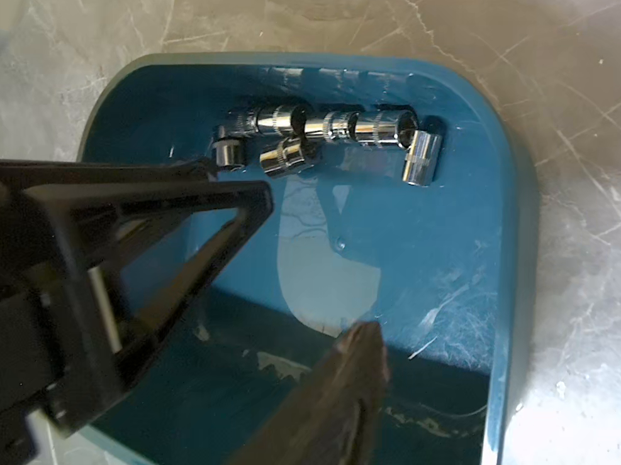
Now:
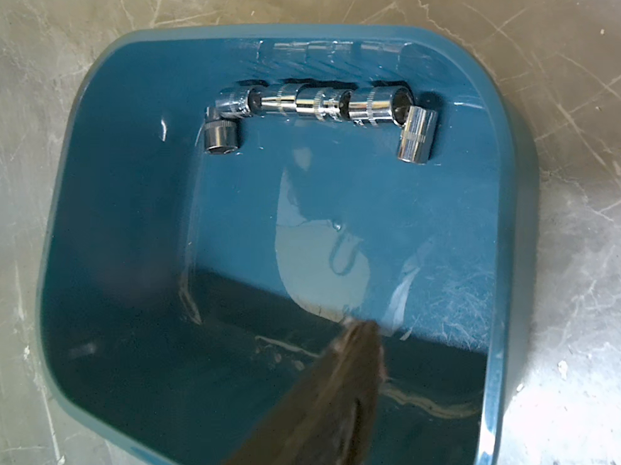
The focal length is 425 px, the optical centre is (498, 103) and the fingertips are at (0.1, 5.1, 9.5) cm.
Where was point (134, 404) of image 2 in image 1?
[142, 421]
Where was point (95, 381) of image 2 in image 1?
[100, 396]
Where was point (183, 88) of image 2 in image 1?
[192, 106]
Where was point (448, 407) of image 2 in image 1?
[450, 426]
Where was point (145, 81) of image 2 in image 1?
[157, 100]
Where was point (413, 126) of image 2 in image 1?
[418, 150]
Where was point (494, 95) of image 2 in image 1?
[496, 123]
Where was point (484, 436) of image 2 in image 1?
[486, 454]
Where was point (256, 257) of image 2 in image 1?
[259, 274]
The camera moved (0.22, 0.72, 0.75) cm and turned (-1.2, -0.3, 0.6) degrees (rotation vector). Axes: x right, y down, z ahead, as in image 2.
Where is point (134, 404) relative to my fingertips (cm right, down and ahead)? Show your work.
In image 1: (142, 421)
Lens distortion: small
With the camera's turn undone = (142, 421) rotated by (1.2, 0.3, -0.6) degrees = (154, 410)
Disparity in x = 154 - 134 = 20 px
Pixels from centre = 154 - 498 = -344 px
Depth = (focal length × move right - pixels from centre × move ahead) / disparity = (425 × 0.22 - (-344) × 0.75) / 20 = (93.5 - (-258)) / 20 = 351.5 / 20 = 17.6 cm
Right of the camera ≈ -15.2 cm
Down from the camera ≈ 11.7 cm
Offset = (right, down, depth) - fingertips = (-15.2, 11.7, 17.6) - (0.1, 5.1, 9.5) = (-15.3, 6.6, 8.1) cm
Between the fingers? no
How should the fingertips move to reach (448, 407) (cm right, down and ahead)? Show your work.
In image 1: (450, 426)
Lens distortion: small
With the camera's turn undone = (450, 426) rotated by (1.2, 0.3, -0.6) degrees = (456, 412)
Disparity in x = 456 - 448 = 8 px, too small to triangulate
Estimated depth ≈ 19.0 cm
Right of the camera ≈ -2.3 cm
Down from the camera ≈ 12.7 cm
Offset = (right, down, depth) - fingertips = (-2.3, 12.7, 19.0) - (0.1, 5.1, 9.5) = (-2.4, 7.6, 9.5) cm
Between the fingers? no
